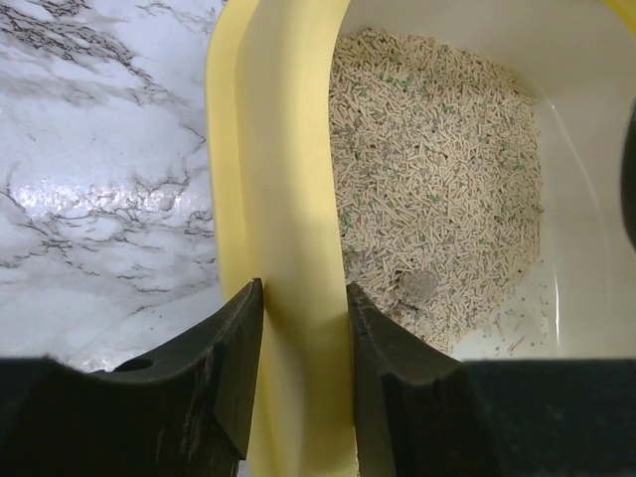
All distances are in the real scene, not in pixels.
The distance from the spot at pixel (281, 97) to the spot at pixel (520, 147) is 230 mm.
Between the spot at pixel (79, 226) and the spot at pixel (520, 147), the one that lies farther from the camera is the spot at pixel (520, 147).
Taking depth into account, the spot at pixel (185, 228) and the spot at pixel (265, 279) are 113 mm apart.
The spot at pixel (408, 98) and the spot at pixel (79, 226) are 213 mm apart.
